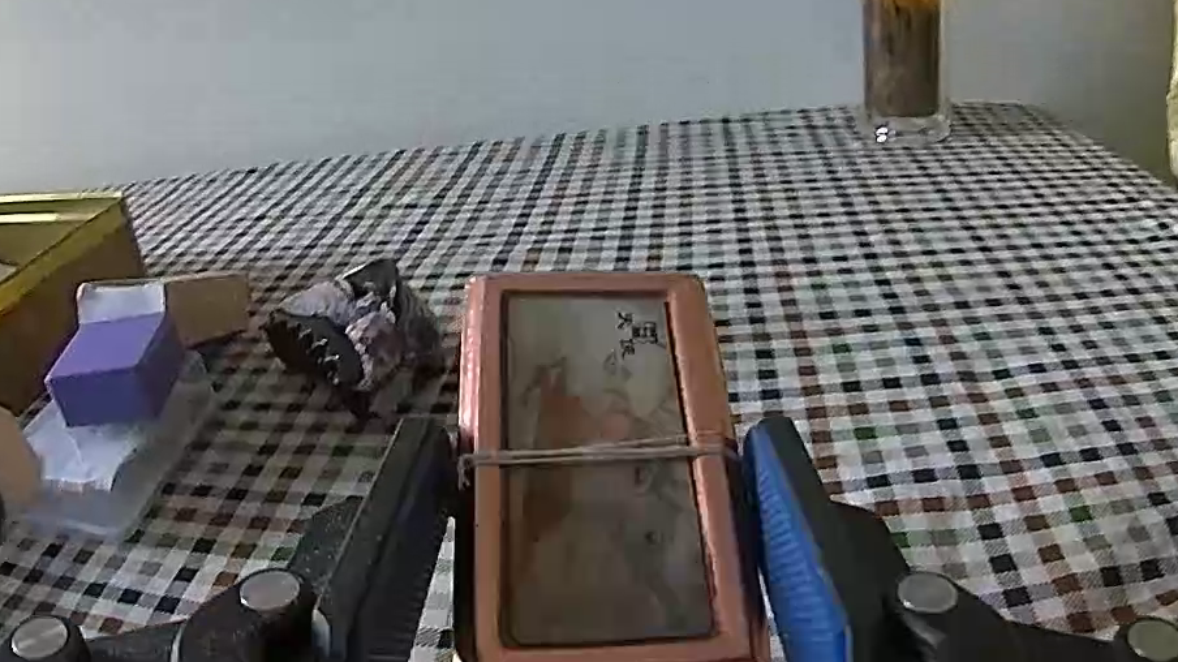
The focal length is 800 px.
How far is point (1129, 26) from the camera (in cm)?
49.9
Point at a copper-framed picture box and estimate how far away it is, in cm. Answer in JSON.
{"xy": [607, 576], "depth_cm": 9.9}
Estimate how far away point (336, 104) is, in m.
0.543
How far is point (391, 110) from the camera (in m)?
0.544
